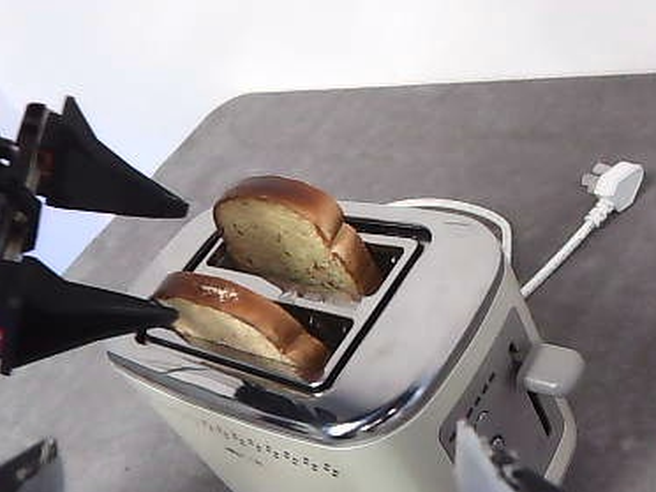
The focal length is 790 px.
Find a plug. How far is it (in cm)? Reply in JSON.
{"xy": [614, 184], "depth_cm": 62.1}
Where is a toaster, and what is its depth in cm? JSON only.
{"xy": [341, 450], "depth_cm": 37.8}
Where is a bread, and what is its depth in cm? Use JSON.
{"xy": [284, 230], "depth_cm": 45.8}
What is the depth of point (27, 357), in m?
0.37
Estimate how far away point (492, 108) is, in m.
0.82
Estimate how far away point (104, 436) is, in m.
0.75
